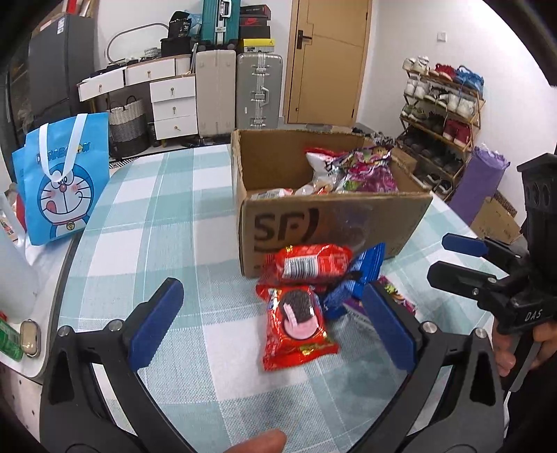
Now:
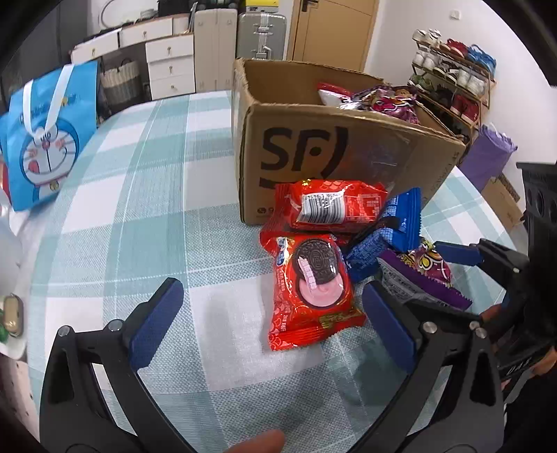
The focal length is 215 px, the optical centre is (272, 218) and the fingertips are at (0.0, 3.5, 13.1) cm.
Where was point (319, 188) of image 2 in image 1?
[298, 253]
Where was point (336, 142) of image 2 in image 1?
[309, 219]
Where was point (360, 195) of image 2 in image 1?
[331, 255]
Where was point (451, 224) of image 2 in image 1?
[429, 262]
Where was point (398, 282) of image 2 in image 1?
[361, 320]
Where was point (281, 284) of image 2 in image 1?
[271, 323]
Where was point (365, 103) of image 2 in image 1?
[344, 166]
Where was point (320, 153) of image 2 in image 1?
[298, 227]
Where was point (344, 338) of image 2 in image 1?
[322, 362]
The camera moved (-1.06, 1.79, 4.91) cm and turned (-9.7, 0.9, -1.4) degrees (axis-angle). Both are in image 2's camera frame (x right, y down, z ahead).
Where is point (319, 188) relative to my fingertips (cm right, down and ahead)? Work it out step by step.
In image 1: (298, 253)
Lens distortion: small
Without the rotation = (298, 253) rotated by (9.7, -0.9, 1.4) degrees = (294, 217)
Shift in y = 217 - 188 = 29 px
Pixels from centre = 217 - 218 = -1 px
Depth = (focal length * move down - pixels from centre * move ahead) / shift = (215 * 1.79 - (-1) * 4.91) / 29 = (384.85 - (-4.91)) / 29 = 389.76 / 29 = 13.4 cm
Right of the camera = (x - centre x) * depth / focal length = (319 - 272) * 13.4 / 215 = 2.9 cm
Down from the camera = (y - centre y) * depth / focal length = (188 - 218) * 13.4 / 215 = -1.9 cm
From the fingertips = (right, down, depth) - fingertips = (2.9, -1.9, 13.4) - (0.0, 3.5, 13.1) = (2.9, -5.4, 0.3) cm
Between the fingers? no
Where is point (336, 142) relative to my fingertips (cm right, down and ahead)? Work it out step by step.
In image 1: (309, 219)
Lens distortion: too large to triangulate
Estimated depth: about 12.0 cm
Right of the camera: about 3.8 cm
Down from the camera: about -4.6 cm
From the fingertips = (right, down, depth) - fingertips = (3.8, -4.6, 12.0) - (0.0, 3.5, 13.1) = (3.8, -8.1, -1.1) cm
Between the fingers? no
